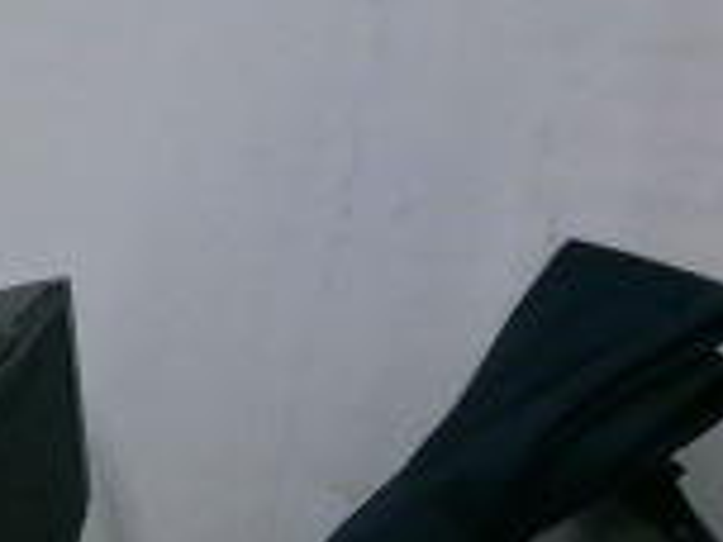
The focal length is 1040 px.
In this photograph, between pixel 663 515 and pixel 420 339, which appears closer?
pixel 663 515

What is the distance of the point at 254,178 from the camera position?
20.0 cm

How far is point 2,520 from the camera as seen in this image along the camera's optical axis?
8.1 cm

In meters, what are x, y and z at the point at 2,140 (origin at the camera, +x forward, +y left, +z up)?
(0.213, 0.074, 0.027)

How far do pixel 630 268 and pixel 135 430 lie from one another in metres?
0.09

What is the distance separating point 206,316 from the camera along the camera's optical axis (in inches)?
7.50

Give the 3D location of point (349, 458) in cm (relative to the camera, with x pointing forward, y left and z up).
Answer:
(17.6, 0.2, -3.2)

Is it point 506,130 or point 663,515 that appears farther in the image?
point 506,130

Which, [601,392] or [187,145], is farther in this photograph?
[187,145]

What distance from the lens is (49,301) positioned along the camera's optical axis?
0.10m

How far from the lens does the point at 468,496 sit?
0.15 meters

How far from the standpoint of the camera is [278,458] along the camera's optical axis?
0.584 ft

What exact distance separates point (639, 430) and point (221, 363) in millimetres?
78

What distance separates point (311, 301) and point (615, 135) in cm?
6.4

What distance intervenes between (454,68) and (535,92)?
1.7 cm

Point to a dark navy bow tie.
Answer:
(506, 487)

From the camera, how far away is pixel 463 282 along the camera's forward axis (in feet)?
0.60

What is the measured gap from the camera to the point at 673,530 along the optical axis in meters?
0.16
